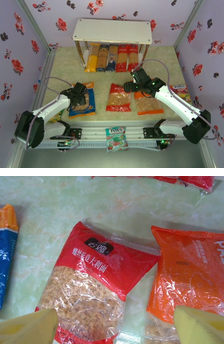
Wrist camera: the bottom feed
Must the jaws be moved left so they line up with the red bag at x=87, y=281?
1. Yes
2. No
1.
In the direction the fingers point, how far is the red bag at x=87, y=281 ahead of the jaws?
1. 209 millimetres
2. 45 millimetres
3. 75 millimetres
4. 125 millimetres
4.
